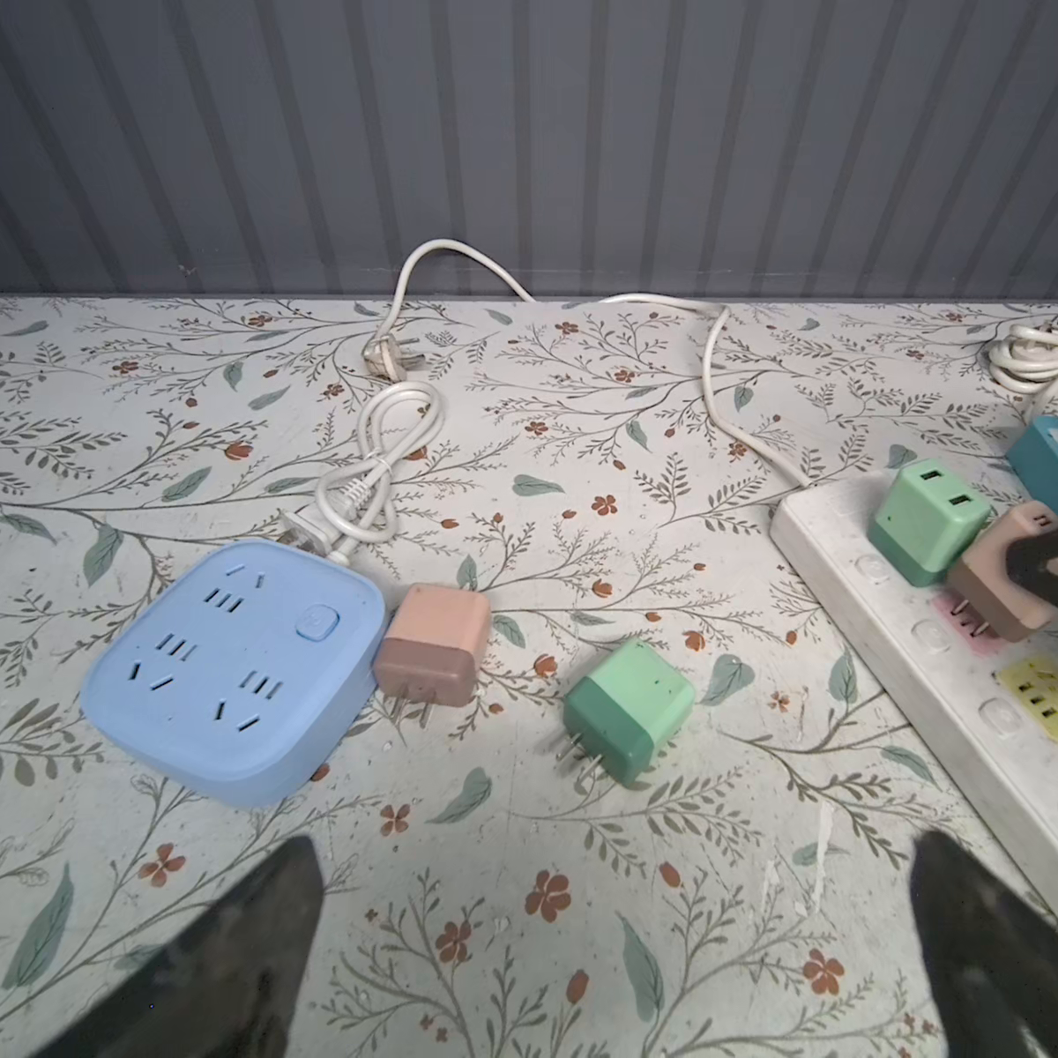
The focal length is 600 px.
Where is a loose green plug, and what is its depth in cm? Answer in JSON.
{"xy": [624, 711], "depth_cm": 25.0}
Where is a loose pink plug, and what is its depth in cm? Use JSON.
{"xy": [430, 641], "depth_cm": 26.5}
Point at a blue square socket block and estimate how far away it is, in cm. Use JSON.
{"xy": [236, 663], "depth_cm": 24.6}
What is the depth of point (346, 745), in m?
0.258
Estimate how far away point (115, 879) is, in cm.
21.9
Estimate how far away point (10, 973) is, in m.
0.199
